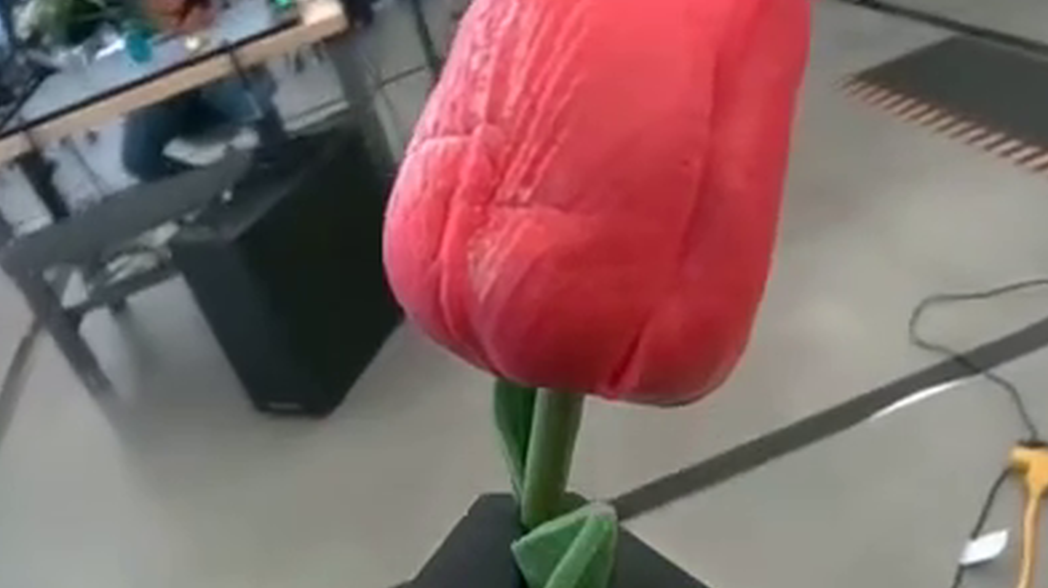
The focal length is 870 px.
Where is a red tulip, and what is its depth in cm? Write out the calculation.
Position in the image: (589, 183)
Endpoints: (427, 110), (783, 170)
Apparent size = sqrt((783 - 427)^2 + (170 - 110)^2) = 361 px
Physical size: about 3.3 cm
Depth = focal length * physical size / apparent size = 870 * 3.3 / 361 = 8.0 cm
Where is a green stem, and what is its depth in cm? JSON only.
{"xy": [554, 434], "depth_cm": 9.0}
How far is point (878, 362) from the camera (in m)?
1.886
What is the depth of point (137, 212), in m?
2.486
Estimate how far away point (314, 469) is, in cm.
218.8
